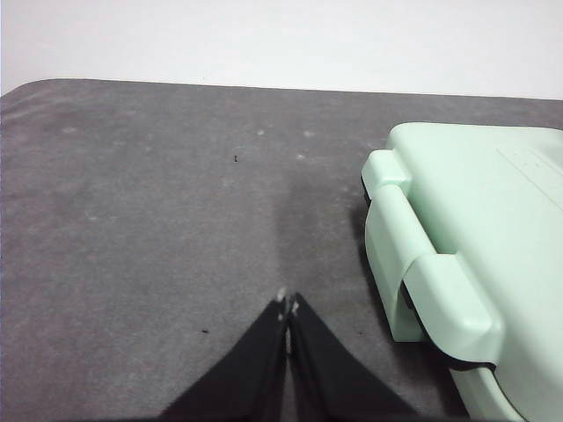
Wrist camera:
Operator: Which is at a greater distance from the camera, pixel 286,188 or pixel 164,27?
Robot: Pixel 164,27
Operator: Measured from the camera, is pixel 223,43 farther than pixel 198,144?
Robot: Yep
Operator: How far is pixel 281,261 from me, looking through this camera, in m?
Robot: Approximately 0.314 m
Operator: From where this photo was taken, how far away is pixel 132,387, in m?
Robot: Approximately 0.222 m
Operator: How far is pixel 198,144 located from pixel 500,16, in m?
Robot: Approximately 0.537 m
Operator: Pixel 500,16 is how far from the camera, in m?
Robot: Approximately 0.651 m
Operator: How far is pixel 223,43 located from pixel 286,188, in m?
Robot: Approximately 0.359 m
